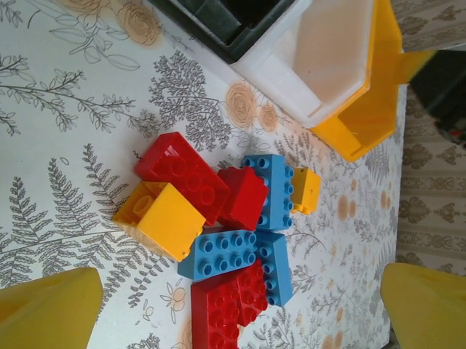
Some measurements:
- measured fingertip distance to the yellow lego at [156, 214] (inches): 3.1
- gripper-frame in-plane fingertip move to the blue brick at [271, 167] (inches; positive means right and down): 1.1, 1.1
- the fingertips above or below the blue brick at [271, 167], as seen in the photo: below
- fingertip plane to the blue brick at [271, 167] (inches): 5.8
